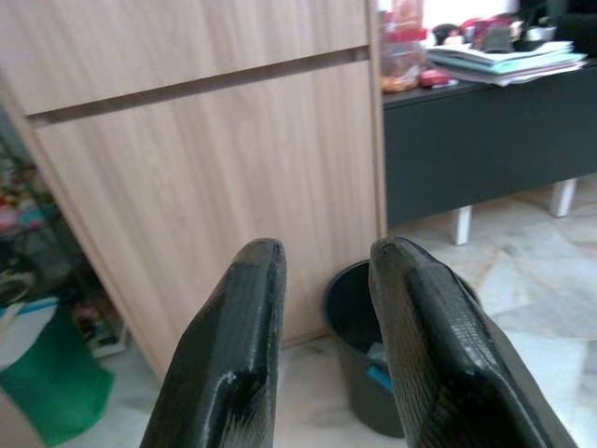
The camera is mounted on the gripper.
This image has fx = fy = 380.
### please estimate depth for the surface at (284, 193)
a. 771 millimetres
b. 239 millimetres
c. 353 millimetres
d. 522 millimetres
a

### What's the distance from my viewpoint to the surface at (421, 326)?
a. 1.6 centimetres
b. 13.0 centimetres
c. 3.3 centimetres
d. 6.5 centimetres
d

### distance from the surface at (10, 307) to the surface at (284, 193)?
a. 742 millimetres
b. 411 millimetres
a

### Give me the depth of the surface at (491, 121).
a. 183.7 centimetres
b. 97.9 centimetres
b

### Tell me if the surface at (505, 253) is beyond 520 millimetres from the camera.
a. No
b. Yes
b

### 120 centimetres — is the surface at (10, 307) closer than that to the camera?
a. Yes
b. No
a

